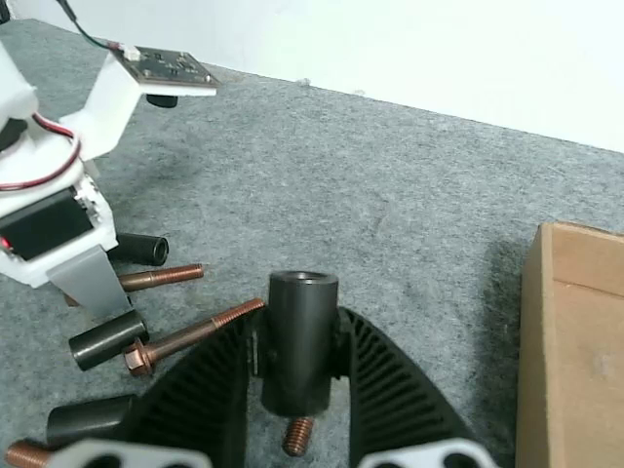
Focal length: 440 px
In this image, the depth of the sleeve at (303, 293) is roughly 11.9 centimetres.
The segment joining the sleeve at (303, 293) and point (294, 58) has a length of 39.1 centimetres.
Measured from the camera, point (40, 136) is 18.7 centimetres away.
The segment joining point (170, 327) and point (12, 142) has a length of 11.3 centimetres.
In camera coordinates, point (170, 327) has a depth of 23.4 centimetres.
